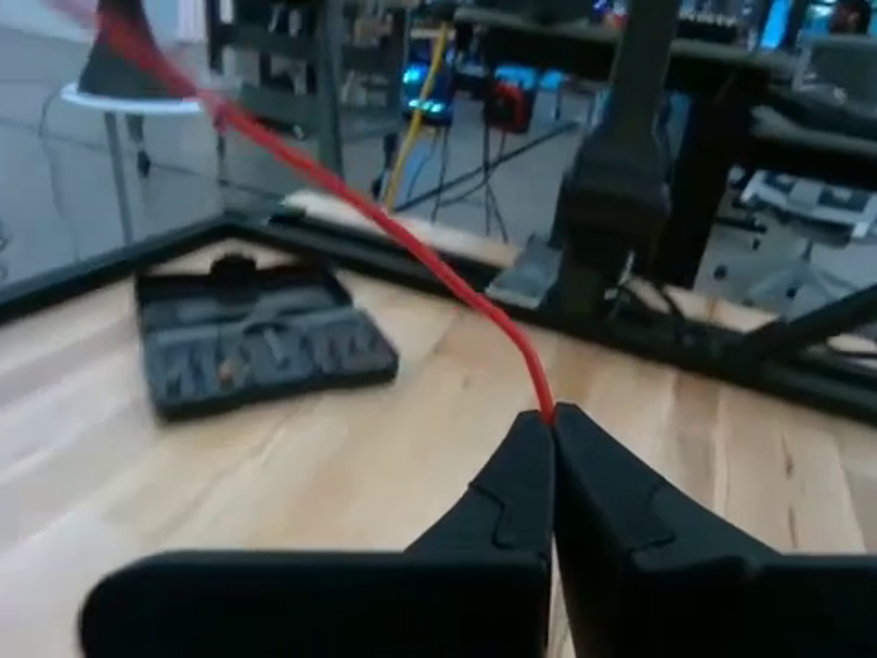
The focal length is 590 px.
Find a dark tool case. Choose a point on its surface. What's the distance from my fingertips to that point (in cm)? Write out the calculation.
Where the fingertips would meet: pixel (549, 438), depth ≈ 11.0 cm
Dark tool case: pixel (260, 335), depth ≈ 41.6 cm
Forward = object depth - fingertip depth = 41.6 - 11.0 = 30.6 cm
Right of the fingertips ≈ -17.5 cm
Down from the fingertips ≈ -1.8 cm
Straight-line distance = sqrt(forward^2 + right^2 + down^2) = sqrt(30.6^2 + (-17.5)^2 + (-1.8)^2) = 35.3 cm
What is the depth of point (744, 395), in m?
0.480
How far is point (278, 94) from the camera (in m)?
3.094
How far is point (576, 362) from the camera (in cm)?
48.7
